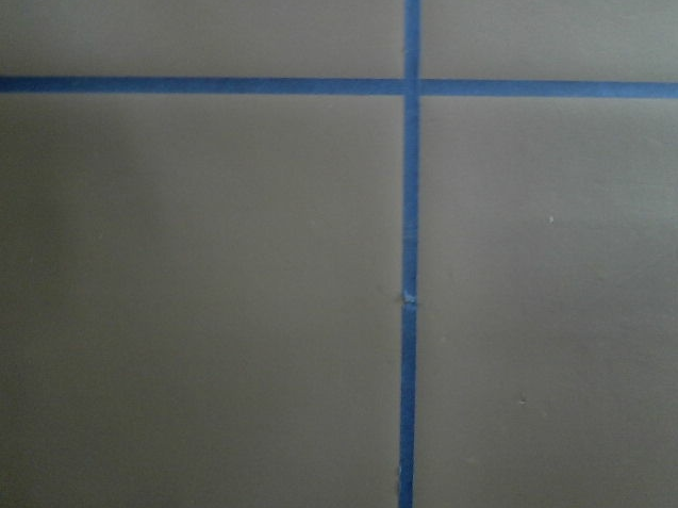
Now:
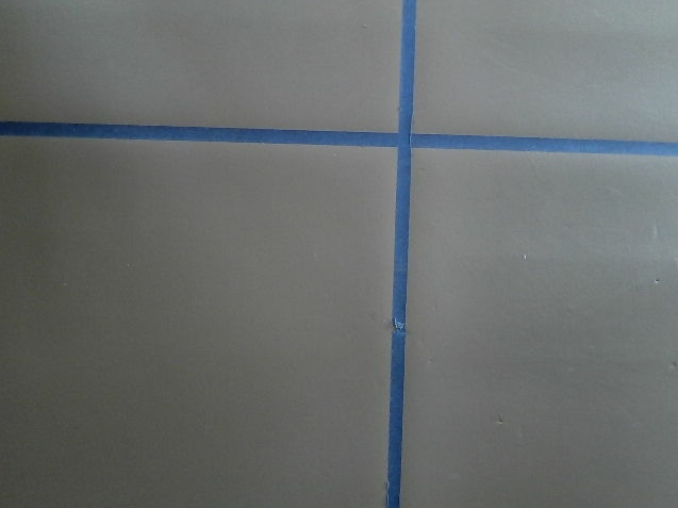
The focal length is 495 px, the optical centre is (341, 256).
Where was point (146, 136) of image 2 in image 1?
[115, 91]
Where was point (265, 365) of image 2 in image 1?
[261, 346]
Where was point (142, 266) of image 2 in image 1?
[118, 240]
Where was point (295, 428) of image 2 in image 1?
[296, 413]
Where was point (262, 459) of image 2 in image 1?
[262, 447]
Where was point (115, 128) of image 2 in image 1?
[79, 82]
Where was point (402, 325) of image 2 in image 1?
[413, 298]
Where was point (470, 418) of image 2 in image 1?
[489, 398]
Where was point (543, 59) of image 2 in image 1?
out of view
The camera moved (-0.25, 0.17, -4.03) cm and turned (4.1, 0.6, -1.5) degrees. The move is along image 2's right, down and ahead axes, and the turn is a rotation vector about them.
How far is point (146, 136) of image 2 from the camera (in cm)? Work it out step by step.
In image 1: (115, 91)
Lens distortion: small
Corrected for the turn = (115, 91) rotated by (-4.1, -0.6, 1.5) degrees = (117, 123)
Shift in x = 117 - 146 = -29 px
Pixels from centre = 117 - 341 = -224 px
Depth = (focal length × move right - pixels from centre × move ahead) / shift = (495 × (-0.25) - (-224) × (-4.03)) / (-29) = (-123.75 - 902.72) / (-29) = -1026.47 / (-29) = 35.4 cm
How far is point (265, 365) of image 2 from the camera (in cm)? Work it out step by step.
In image 1: (261, 346)
Lens distortion: small
Corrected for the turn = (261, 346) rotated by (-4.1, -0.6, 1.5) degrees = (252, 381)
Shift in y = 381 - 365 = 16 px
Pixels from centre = 381 - 256 = 125 px
Depth = (focal length × move down - pixels from centre × move ahead) / shift = (495 × 0.17 - 125 × (-4.03)) / 16 = (84.15 - (-503.75)) / 16 = 587.9 / 16 = 36.7 cm
